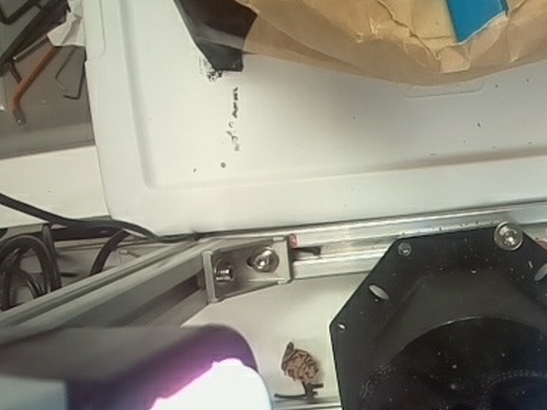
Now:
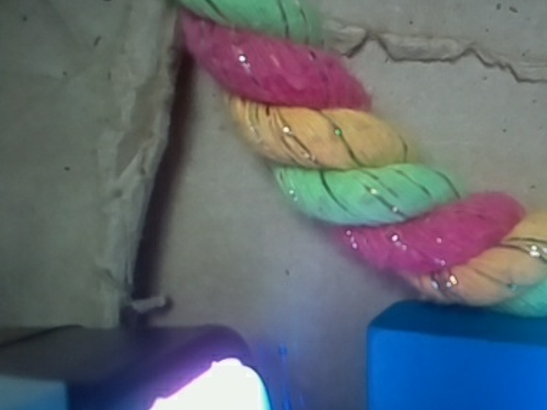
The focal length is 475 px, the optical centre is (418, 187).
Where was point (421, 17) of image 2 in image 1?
out of view
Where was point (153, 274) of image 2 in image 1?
out of view
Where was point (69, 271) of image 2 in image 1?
out of view
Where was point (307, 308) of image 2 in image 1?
out of view
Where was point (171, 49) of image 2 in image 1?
out of view
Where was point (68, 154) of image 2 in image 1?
out of view
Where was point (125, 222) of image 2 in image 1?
out of view
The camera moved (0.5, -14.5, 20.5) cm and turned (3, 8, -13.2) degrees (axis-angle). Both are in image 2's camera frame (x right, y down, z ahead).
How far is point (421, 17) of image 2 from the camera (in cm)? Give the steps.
Same point in image 1: out of view, so can't triangulate
Depth ≈ 7.5 cm
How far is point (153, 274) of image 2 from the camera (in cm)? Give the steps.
Same point in image 1: out of view, so can't triangulate
Depth ≈ 7.2 cm
